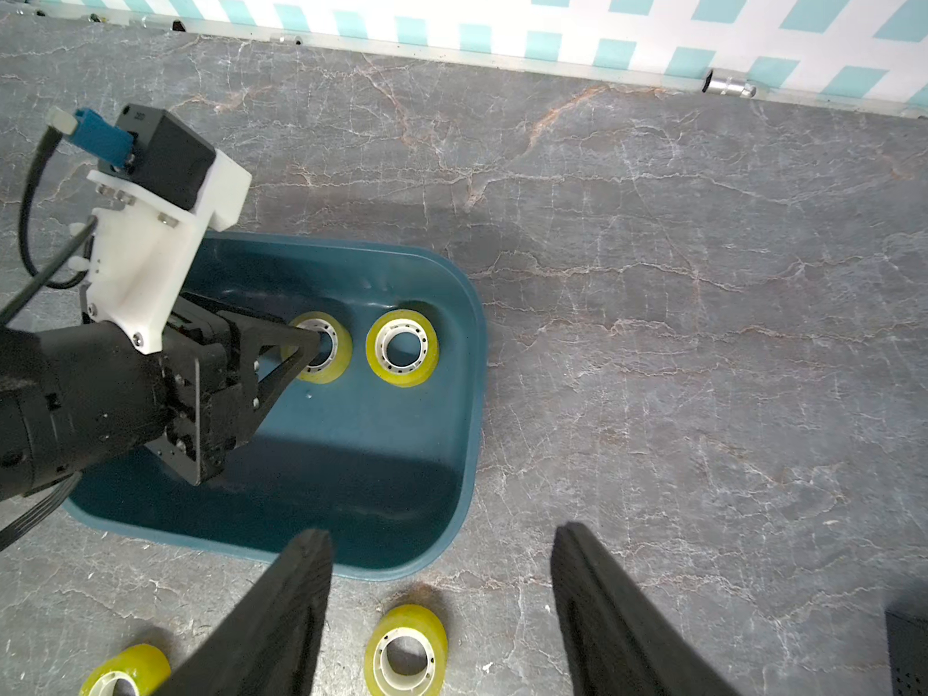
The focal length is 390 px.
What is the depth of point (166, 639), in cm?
25.6
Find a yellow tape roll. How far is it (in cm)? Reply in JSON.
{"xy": [409, 622], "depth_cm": 23.1}
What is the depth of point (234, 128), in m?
0.343
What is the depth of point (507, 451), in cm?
26.0
